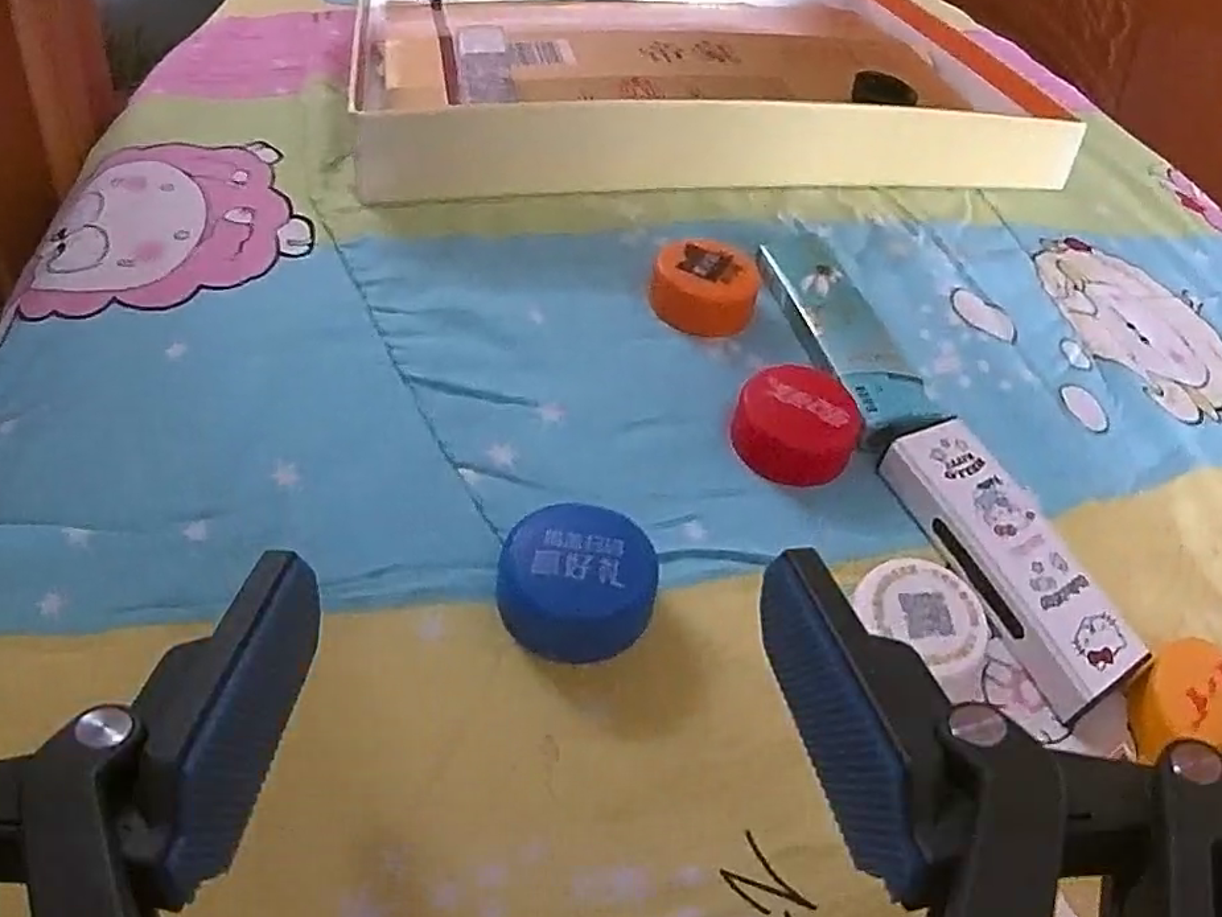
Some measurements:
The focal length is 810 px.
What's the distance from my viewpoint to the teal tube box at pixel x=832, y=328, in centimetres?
21.0 centimetres

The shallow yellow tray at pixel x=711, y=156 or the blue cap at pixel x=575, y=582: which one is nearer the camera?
The blue cap

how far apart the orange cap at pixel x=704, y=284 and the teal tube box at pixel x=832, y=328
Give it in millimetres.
38 millimetres

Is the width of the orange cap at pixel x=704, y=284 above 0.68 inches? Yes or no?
Yes

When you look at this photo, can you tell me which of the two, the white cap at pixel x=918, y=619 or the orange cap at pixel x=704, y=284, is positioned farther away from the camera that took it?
The orange cap

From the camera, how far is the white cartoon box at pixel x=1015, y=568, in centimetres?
14.5 centimetres

